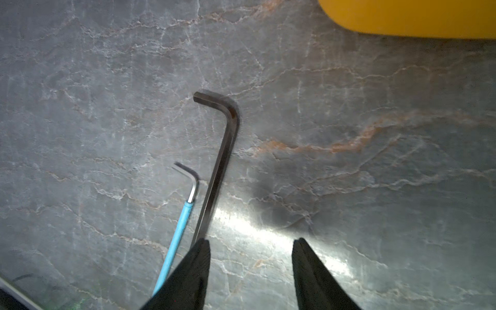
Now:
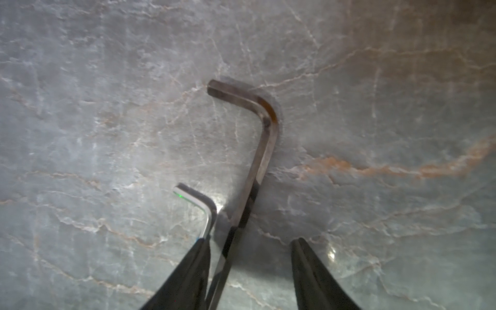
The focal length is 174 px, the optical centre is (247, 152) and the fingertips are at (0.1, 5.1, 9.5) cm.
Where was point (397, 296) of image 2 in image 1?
[323, 240]
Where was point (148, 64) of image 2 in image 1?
[158, 84]
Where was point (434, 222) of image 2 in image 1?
[343, 184]
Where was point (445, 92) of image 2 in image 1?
[342, 94]
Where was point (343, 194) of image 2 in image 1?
[282, 165]
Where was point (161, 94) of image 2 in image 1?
[166, 102]
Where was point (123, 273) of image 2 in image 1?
[137, 229]
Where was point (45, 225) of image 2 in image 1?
[87, 195]
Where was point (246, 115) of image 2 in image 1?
[219, 114]
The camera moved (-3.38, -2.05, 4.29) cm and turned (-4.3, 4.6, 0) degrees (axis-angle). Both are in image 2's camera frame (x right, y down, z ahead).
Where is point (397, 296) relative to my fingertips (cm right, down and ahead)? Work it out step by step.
Match in image 1: (323, 240)
Lens distortion: small
Corrected for the turn = (323, 240) rotated by (4.3, -4.6, 0) degrees = (305, 222)
Shift in x = 305 − 397 = -92 px
Pixels from centre = 305 − 247 = 58 px
Depth = (focal length × move right − pixels from centre × move ahead) ÷ shift = (174 × (-3.38) − 58 × 4.29) ÷ (-92) = (-588.12 − 248.82) ÷ (-92) = -836.94 ÷ (-92) = 9.1 cm
Right of the camera ≈ 7.9 cm
Down from the camera ≈ 7.1 cm
Offset = (right, down, depth) − fingertips = (7.9, 7.1, 9.1) − (0.1, 5.1, 9.5) = (7.8, 2.0, -0.4) cm
Between the fingers? no
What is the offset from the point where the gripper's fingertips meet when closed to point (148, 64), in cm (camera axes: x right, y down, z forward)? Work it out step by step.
Match in image 1: (158, 84)
Lens distortion: small
Corrected for the turn = (158, 84) rotated by (4.3, -4.6, 0) degrees = (136, 65)
Shift in x = 136 − 148 = -12 px
Pixels from centre = 136 − 247 = -111 px
Depth = (focal length × move right − pixels from centre × move ahead) ÷ shift = (174 × (-3.38) − (-111) × 4.29) ÷ (-12) = (-588.12 − (-476.19)) ÷ (-12) = -111.93 ÷ (-12) = 9.3 cm
Right of the camera ≈ -5.3 cm
Down from the camera ≈ -4.4 cm
Offset = (right, down, depth) − fingertips = (-5.3, -4.4, 9.3) − (0.1, 5.1, 9.5) = (-5.4, -9.5, -0.2) cm
Between the fingers? no
